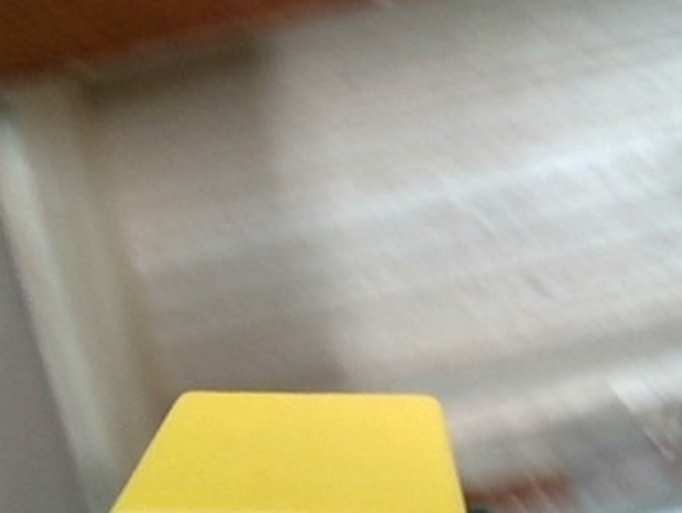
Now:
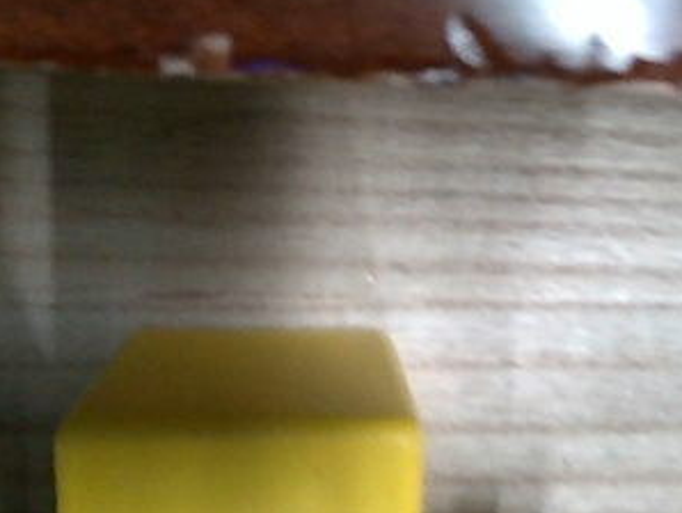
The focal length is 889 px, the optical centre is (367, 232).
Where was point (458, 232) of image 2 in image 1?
[549, 100]
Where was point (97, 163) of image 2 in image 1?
[314, 113]
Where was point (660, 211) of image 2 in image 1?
out of view
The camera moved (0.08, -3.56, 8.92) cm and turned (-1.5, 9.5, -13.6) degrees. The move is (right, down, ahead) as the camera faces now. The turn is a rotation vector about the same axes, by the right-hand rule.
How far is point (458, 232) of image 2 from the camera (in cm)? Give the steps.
In image 1: (549, 100)
Lens distortion: small
With the camera's turn undone = (549, 100) rotated by (1.5, -9.5, 13.6) degrees = (429, 108)
Parallax in y = 108 - 232 = -124 px
Pixels from centre = 108 - 232 = -124 px
Depth = (focal length * move down - pixels from centre * move ahead) / parallax = (889 * (-3.56) - (-124) * 8.92) / (-124) = (-3164.84 - (-1106.08)) / (-124) = -2058.76 / (-124) = 16.6 cm
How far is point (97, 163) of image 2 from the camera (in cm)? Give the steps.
In image 1: (314, 113)
Lens distortion: small
With the camera's turn undone = (314, 113) rotated by (1.5, -9.5, 13.6) degrees = (198, 59)
Parallax in y = 59 - 163 = -104 px
Pixels from centre = 59 - 232 = -173 px
Depth = (focal length * move down - pixels from centre * move ahead) / parallax = (889 * (-3.56) - (-173) * 8.92) / (-104) = (-3164.84 - (-1543.16)) / (-104) = -1621.68 / (-104) = 15.6 cm
